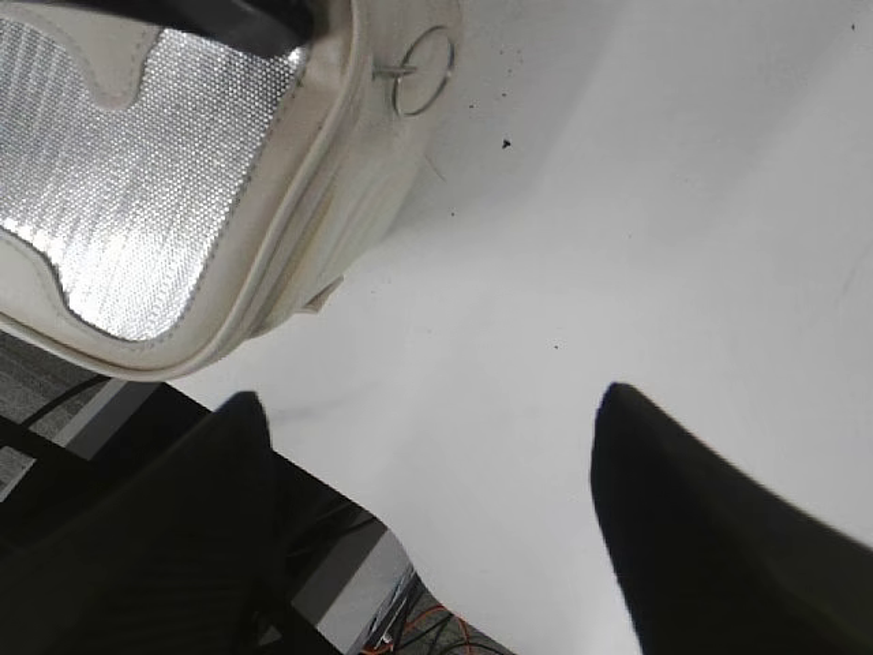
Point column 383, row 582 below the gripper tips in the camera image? Yes.
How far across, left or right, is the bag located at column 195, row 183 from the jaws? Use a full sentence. Laterally, the bag lies away from the gripper tips by 5.9 cm left.
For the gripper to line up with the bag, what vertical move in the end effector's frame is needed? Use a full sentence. In the eye-in-hand camera, the up/down gap between the gripper's aim and the bag is 3.0 cm up.
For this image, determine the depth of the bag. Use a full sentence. The distance between the lens and the bag is 17.3 cm.
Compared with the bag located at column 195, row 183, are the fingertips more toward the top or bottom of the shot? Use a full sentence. The fingertips are nearer the bottom of the shot than the bag located at column 195, row 183.
